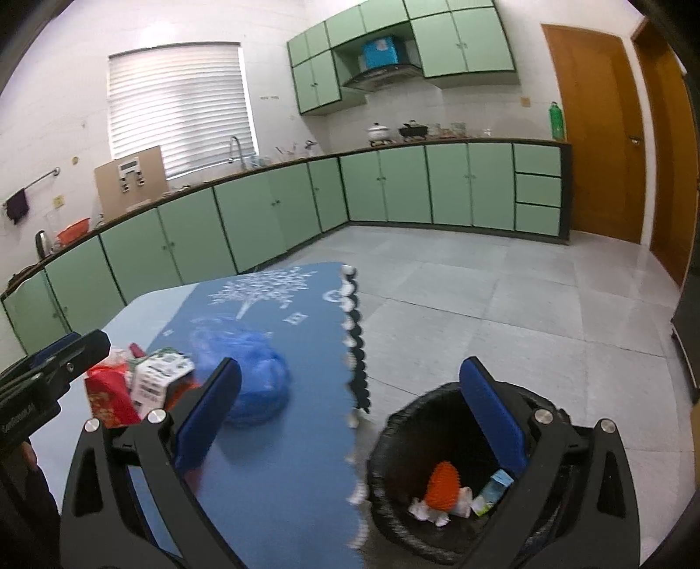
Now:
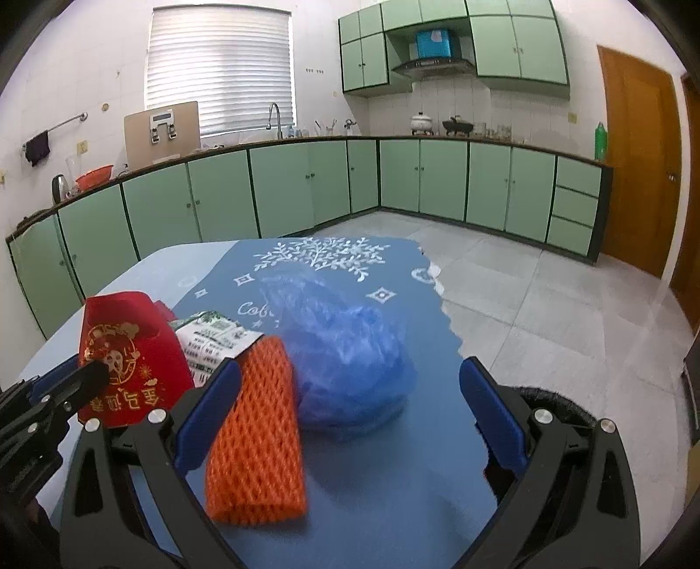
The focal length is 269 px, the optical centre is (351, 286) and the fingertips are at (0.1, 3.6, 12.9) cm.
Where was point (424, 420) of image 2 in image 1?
[302, 412]
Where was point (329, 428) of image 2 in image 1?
[231, 419]
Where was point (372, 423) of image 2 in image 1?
[262, 414]
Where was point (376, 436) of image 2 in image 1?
[267, 423]
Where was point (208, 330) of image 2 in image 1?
[159, 364]
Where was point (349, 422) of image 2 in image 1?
[239, 412]
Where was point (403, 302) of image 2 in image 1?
[311, 322]
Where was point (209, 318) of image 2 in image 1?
[162, 354]
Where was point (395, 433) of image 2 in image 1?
[279, 421]
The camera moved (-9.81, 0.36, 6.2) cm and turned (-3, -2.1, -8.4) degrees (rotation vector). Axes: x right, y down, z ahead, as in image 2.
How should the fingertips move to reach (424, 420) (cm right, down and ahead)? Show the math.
Same point in image 1: (302, 412)
Lens distortion: too large to triangulate
Estimated depth ≈ 15.8 cm
Right of the camera ≈ 4.9 cm
Down from the camera ≈ 9.0 cm
Offset = (right, down, depth) − fingertips = (4.9, 9.0, 15.8) − (0.1, 3.6, 12.9) = (4.8, 5.4, 2.9) cm
If I closed now, would that point be between the fingertips? no
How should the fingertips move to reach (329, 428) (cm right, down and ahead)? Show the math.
Same point in image 1: (231, 419)
Lens distortion: too large to triangulate
Estimated depth ≈ 14.3 cm
Right of the camera ≈ -1.3 cm
Down from the camera ≈ 8.4 cm
Offset = (right, down, depth) − fingertips = (-1.3, 8.4, 14.3) − (0.1, 3.6, 12.9) = (-1.4, 4.8, 1.4) cm
If I closed now, would that point be between the fingertips? no
